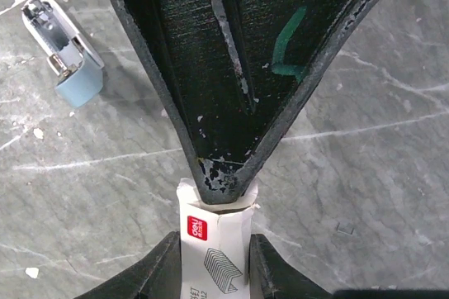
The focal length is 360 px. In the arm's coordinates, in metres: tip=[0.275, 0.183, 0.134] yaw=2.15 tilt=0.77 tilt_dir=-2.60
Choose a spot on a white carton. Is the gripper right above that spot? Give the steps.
White carton: at (214, 225)
Where the gripper would land: (217, 241)
Offset right in the image ~ -0.001 m
Offset up in the image ~ 0.011 m
Image right, in the arm's axes = (cos(yaw), sin(yaw)) = (cos(2.15), sin(2.15)) = (-0.547, 0.837)
Image up, in the arm's axes = (-sin(yaw), cos(yaw)) = (-0.837, -0.547)
Move = offset right * image right + offset up * image up = -0.001 * (-0.547, 0.837) + 0.011 * (-0.837, -0.547) = (-0.009, -0.007) m
Target = tip + move = (0.275, 0.183) + (-0.009, -0.007) = (0.266, 0.176) m
Distance to move = sqrt((-0.009)**2 + (-0.007)**2) = 0.011 m
Lined up (within 0.02 m)? 0.011 < 0.02, so yes
